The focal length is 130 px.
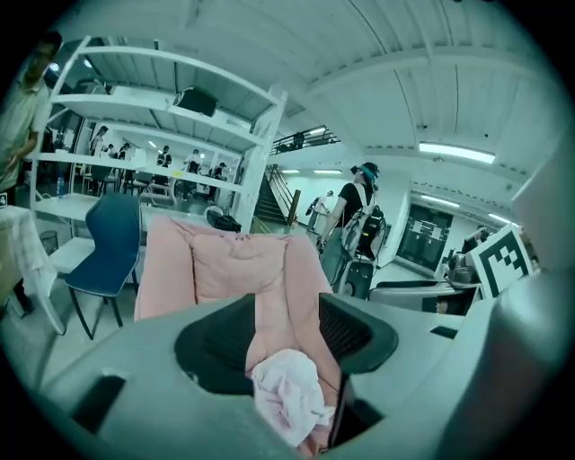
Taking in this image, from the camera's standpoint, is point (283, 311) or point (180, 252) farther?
point (283, 311)

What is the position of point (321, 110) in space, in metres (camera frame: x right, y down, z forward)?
(0.539, -1.884, 1.733)

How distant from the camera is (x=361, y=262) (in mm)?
930

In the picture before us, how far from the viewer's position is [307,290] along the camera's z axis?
1.663 ft

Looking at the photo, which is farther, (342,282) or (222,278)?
(342,282)

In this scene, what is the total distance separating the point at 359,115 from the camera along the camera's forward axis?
173.6 cm

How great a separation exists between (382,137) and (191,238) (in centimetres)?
326.6

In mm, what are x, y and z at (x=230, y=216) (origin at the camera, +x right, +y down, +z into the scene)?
(-560, -112, 1269)

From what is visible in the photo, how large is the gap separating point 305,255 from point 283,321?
0.925 feet

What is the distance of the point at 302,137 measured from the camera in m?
4.69

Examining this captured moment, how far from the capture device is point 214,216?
1073 millimetres

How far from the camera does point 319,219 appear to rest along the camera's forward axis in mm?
4455

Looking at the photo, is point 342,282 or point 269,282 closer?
point 269,282

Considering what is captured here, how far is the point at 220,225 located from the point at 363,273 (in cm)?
121.9

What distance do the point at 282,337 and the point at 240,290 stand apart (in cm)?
25.0

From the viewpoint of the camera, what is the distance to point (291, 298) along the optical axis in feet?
1.67

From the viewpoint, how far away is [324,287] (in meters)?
0.51

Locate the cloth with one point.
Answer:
(287, 396)
